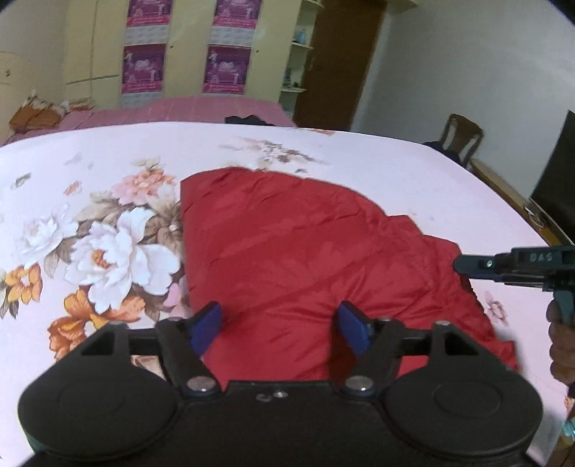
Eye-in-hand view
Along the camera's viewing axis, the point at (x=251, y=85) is 2.2 m out.
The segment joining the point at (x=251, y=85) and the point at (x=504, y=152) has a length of 2.3 m.
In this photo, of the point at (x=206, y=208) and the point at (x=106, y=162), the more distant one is the point at (x=106, y=162).
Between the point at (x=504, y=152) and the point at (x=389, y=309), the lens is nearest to the point at (x=389, y=309).
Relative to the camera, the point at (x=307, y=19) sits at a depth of 2.1 m.
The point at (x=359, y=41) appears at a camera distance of 2.4 m.
